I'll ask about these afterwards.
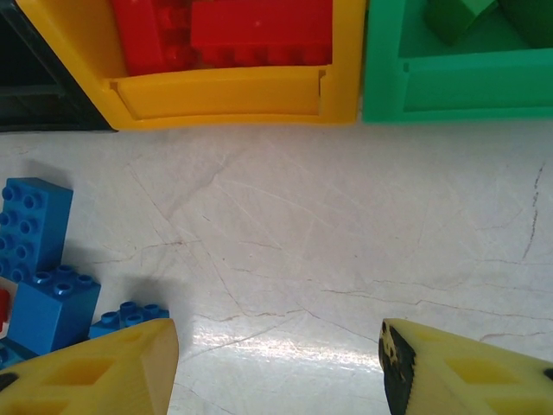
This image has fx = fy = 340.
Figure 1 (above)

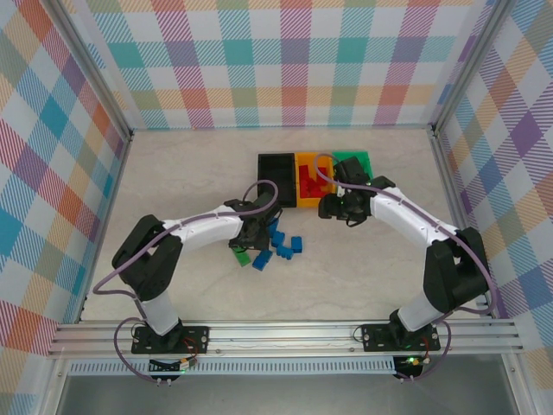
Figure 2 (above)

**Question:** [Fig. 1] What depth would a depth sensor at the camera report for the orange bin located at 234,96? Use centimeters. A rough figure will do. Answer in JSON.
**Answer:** {"value_cm": 15}

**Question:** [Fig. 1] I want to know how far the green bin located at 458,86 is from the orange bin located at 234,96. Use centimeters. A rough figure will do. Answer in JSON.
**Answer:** {"value_cm": 9}

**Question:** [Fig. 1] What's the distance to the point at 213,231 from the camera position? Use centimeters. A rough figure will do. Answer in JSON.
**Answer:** {"value_cm": 20}

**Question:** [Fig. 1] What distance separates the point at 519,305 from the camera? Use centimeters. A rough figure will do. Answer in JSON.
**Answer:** {"value_cm": 16}

